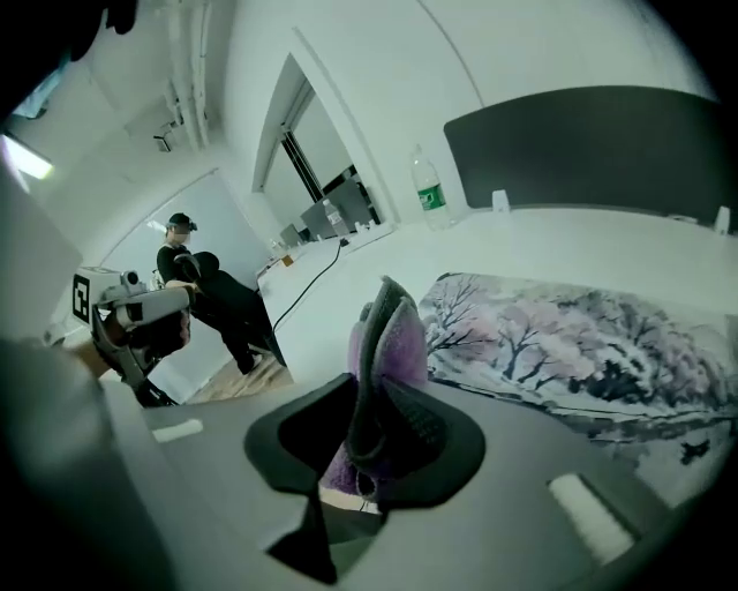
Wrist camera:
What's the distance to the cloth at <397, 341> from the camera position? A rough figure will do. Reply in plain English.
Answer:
I'd say 11 cm.
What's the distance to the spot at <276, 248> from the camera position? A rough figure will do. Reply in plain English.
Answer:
I'd say 106 cm.
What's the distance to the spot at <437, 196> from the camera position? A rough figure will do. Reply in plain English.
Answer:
I'd say 39 cm.
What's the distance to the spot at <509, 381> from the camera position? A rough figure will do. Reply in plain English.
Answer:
I'd say 12 cm.
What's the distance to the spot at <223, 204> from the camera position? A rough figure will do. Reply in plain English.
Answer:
I'd say 187 cm.
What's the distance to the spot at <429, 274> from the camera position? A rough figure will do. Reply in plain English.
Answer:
I'd say 31 cm.
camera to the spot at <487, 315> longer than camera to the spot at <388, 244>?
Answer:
no
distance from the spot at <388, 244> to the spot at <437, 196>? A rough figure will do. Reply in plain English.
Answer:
Close to 21 cm.
